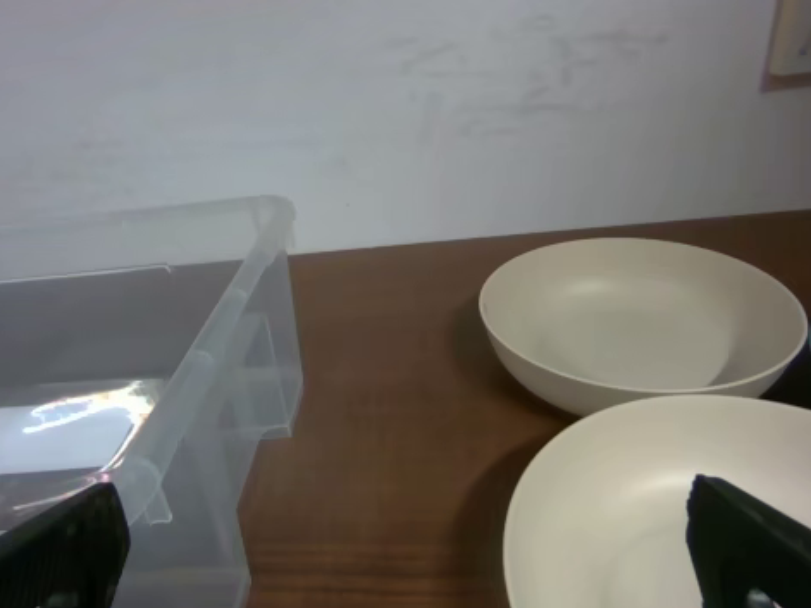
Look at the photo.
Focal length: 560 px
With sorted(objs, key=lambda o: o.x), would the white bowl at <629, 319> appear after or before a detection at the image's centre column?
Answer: after
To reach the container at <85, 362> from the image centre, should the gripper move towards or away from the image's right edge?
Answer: away from
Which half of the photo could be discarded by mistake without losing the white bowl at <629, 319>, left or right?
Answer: left
